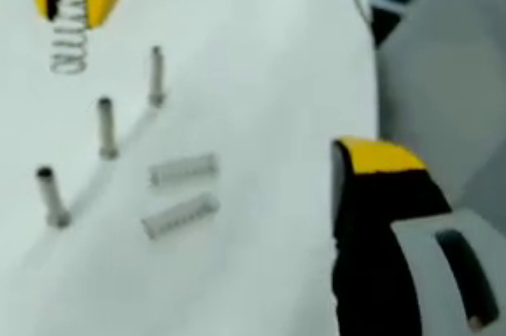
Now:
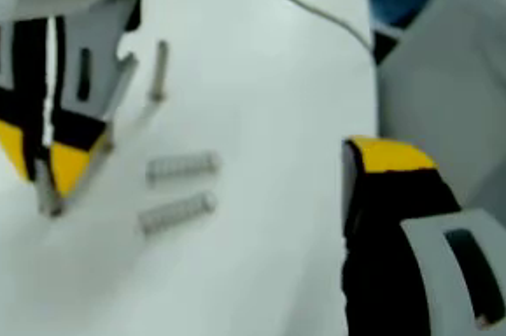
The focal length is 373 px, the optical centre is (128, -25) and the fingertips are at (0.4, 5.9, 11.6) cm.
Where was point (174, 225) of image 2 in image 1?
[178, 228]
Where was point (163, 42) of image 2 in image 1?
[158, 48]
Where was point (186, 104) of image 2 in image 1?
[186, 105]
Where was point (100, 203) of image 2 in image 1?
[105, 211]
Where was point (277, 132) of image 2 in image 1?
[276, 127]
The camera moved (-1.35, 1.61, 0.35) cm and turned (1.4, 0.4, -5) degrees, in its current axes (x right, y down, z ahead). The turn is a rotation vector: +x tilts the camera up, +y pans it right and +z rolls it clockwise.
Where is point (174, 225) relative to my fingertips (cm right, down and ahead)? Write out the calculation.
Match in image 1: (178, 228)
Lens distortion: too large to triangulate
Depth ≈ 20.2 cm
Right of the camera ≈ 3.0 cm
Down from the camera ≈ 16.3 cm
Offset = (right, down, depth) - fingertips = (3.0, 16.3, 20.2) - (0.4, 5.9, 11.6) = (2.6, 10.4, 8.6) cm
Between the fingers? no
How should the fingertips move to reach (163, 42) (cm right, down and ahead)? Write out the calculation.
Match in image 1: (158, 48)
Lens distortion: small
With the camera's turn undone = (158, 48) rotated by (-1.4, -0.4, 5) degrees = (149, 60)
Shift in y = 60 - 42 = 18 px
Pixels from centre = 60 - (-25) = 85 px
Depth = (focal length × move down - pixels from centre × move ahead) / shift = (373 × 1.61 - 85 × 0.35) / 18 = (600.53 - 29.75) / 18 = 570.78 / 18 = 31.7 cm
Right of the camera = (x - centre x) × depth / focal length = (163 - 128) × 31.7 / 373 = 3.0 cm
Down from the camera = (y - centre y) × depth / focal length = (42 - (-25)) × 31.7 / 373 = 5.7 cm
Offset = (right, down, depth) - fingertips = (3.0, 5.7, 31.7) - (0.4, 5.9, 11.6) = (2.6, -0.2, 20.1) cm
Between the fingers? no
